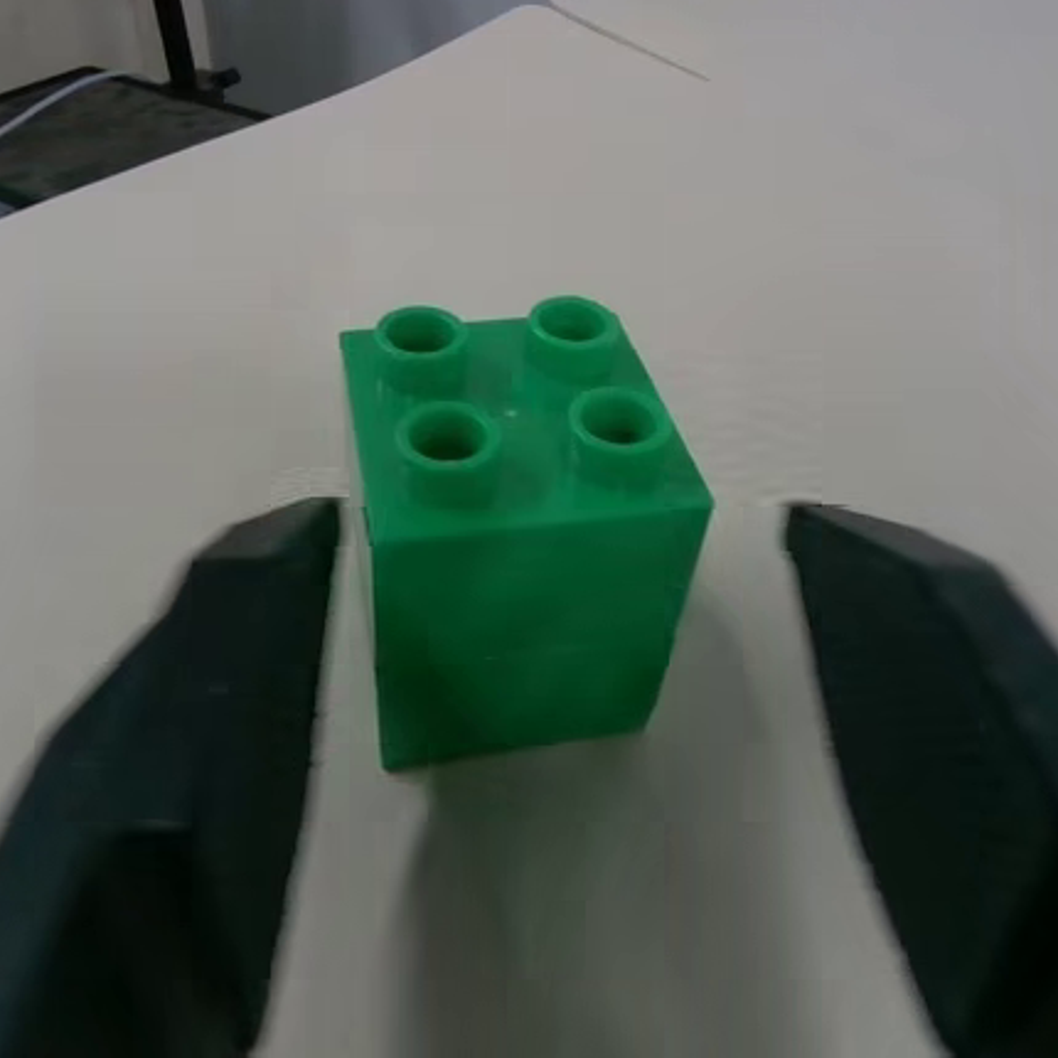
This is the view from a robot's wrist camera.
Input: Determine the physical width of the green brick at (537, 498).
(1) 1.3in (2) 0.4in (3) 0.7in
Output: 1
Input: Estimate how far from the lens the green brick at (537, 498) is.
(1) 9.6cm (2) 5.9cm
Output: 1
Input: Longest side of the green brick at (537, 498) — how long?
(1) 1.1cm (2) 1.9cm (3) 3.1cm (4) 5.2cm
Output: 4
